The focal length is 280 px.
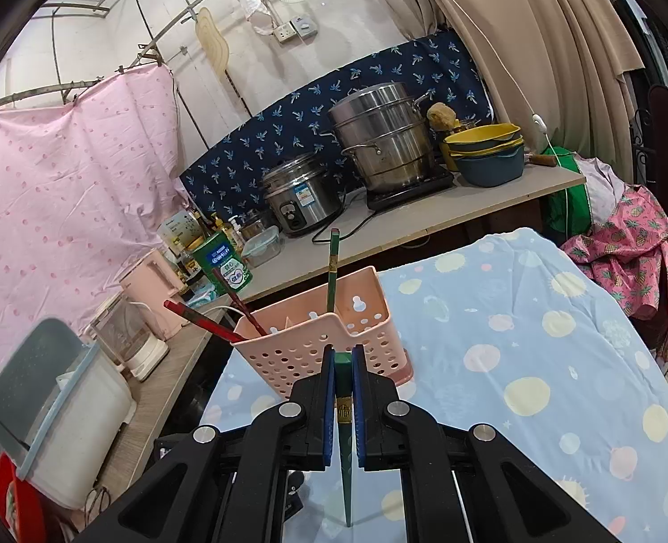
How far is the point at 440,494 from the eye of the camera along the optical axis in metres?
0.04

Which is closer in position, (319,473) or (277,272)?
(319,473)

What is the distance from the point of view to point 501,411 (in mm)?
226

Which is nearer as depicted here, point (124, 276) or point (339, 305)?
point (339, 305)

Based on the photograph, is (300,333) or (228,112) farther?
(228,112)

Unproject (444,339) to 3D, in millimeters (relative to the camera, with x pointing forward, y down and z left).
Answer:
(355, 93, -153)

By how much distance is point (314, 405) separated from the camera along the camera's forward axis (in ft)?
0.27

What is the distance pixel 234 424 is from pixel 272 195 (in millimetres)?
765

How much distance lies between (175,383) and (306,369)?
37.6 centimetres

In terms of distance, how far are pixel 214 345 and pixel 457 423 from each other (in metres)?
0.73

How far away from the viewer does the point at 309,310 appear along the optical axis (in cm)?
34.8

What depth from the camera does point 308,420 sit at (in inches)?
2.96

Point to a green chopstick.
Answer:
(344,438)

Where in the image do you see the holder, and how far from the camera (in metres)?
(298, 349), 0.295 metres

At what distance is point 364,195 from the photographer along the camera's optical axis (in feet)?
3.62

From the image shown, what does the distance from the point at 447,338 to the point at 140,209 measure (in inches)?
47.97

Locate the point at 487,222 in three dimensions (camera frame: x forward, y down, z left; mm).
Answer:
(678, -140, -422)

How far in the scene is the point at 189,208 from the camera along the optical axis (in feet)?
4.20

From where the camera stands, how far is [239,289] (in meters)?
0.83
